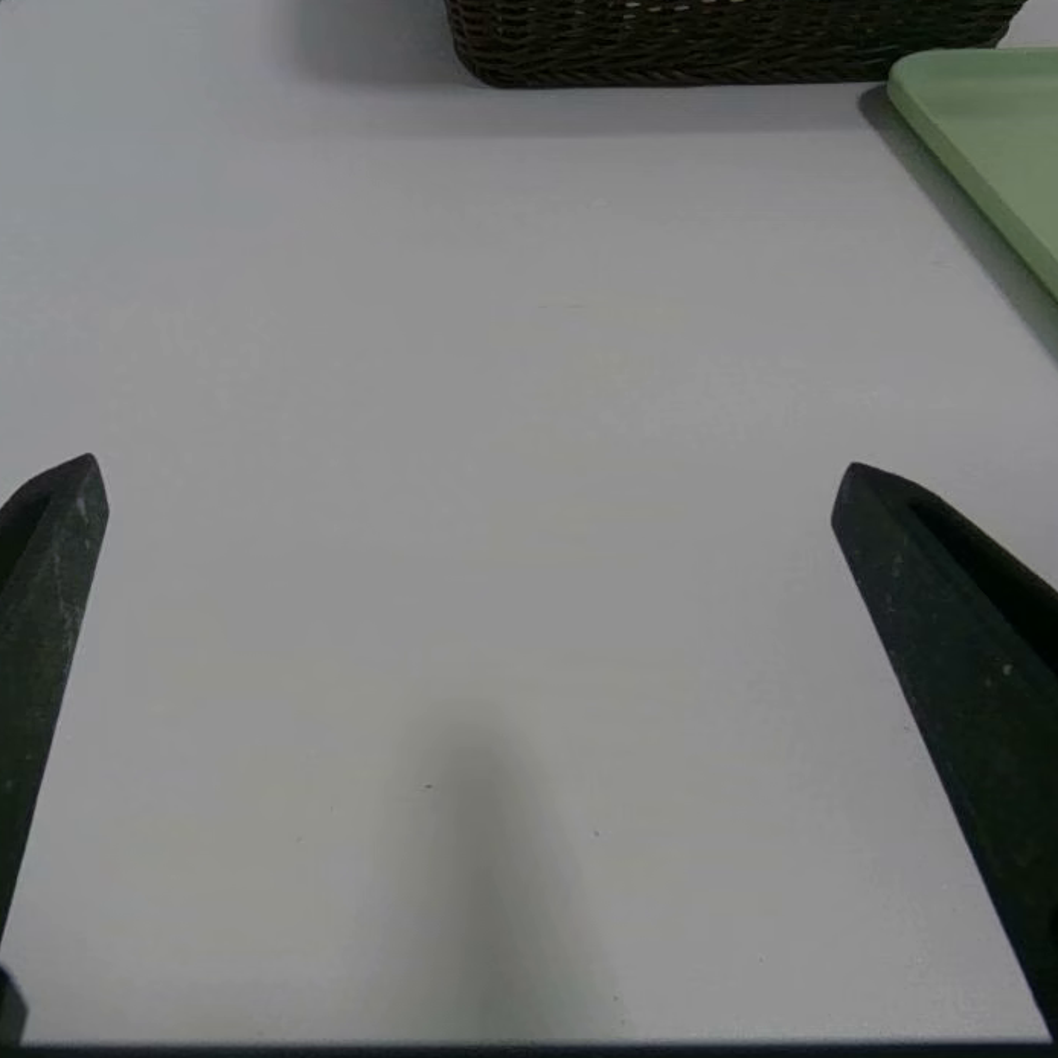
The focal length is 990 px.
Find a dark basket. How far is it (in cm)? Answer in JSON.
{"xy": [729, 35], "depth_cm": 41.4}
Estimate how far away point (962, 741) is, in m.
0.09
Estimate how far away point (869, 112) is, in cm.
40.9
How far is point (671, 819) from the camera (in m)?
0.19
